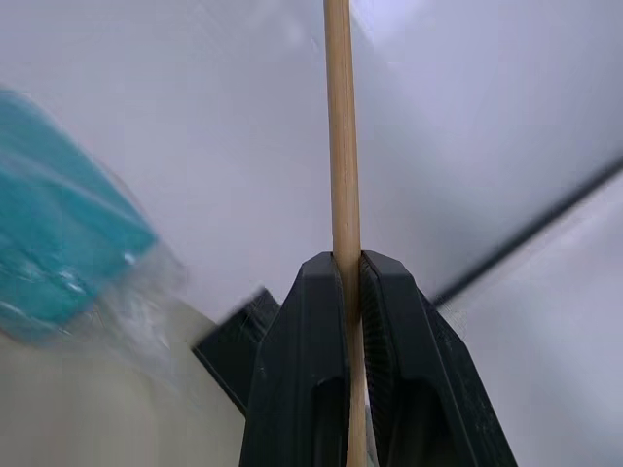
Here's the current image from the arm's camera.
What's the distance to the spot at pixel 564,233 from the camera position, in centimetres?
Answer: 90.9 centimetres
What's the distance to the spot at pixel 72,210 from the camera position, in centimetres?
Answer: 32.5 centimetres
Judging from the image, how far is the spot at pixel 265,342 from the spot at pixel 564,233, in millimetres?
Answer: 1041 millimetres
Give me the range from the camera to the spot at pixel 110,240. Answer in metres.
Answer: 0.348 metres
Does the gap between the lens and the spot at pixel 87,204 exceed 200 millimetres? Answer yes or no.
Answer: Yes
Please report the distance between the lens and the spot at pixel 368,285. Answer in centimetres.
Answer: 8.2 centimetres
